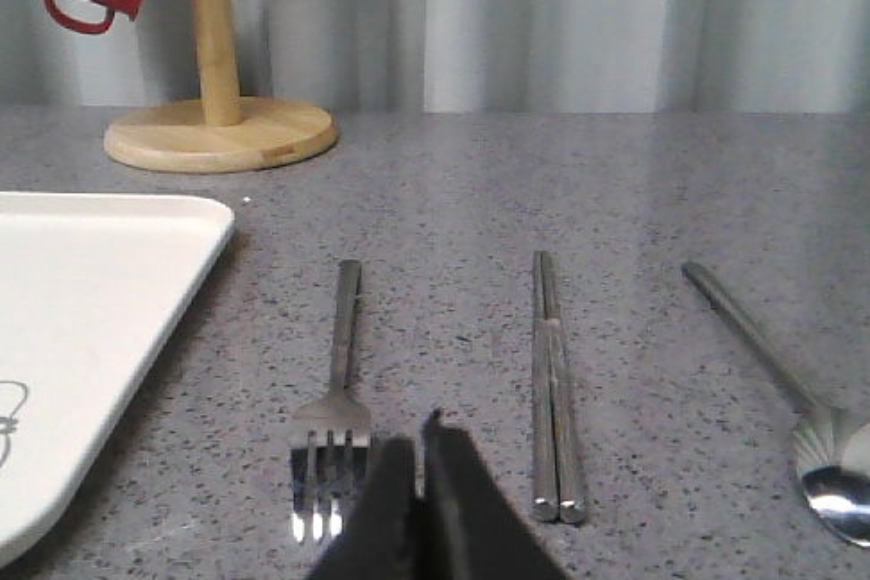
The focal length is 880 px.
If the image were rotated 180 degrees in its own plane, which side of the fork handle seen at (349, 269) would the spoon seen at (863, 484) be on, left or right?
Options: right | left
left
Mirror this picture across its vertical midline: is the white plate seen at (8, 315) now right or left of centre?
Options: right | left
right
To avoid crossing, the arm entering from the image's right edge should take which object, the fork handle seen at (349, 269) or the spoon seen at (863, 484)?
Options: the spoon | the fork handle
the spoon
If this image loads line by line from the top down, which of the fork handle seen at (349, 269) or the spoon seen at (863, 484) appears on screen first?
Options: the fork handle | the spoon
the fork handle
